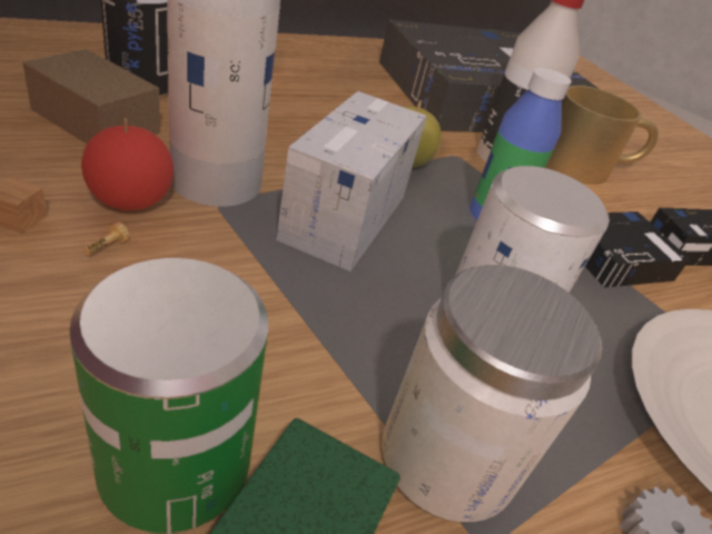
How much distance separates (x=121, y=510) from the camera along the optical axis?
0.836 ft

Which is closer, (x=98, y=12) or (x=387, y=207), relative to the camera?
(x=387, y=207)

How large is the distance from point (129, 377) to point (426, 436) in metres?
0.137

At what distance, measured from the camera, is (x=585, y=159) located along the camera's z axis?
1.994 feet

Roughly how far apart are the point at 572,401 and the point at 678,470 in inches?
6.51

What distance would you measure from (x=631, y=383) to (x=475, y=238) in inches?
6.04

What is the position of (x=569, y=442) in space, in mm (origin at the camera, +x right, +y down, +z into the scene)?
(130, 107, 352)

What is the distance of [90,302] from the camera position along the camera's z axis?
220 millimetres

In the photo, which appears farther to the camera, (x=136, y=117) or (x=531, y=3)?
(x=531, y=3)

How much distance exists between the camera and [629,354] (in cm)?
42.5

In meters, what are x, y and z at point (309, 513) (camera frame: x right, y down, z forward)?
(-0.021, 0.110, 0.257)

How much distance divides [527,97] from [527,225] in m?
0.173

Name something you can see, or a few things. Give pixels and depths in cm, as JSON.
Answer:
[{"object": "can", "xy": [169, 389], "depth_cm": 20.0}, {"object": "mug", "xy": [596, 135], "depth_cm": 59.0}, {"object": "box", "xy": [90, 95], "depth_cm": 47.5}]

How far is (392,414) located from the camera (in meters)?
0.306

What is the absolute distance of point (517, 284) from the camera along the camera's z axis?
26.9 centimetres

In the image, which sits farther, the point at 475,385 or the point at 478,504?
the point at 478,504

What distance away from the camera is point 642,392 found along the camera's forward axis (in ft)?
1.200

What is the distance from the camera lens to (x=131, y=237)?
1.374 ft
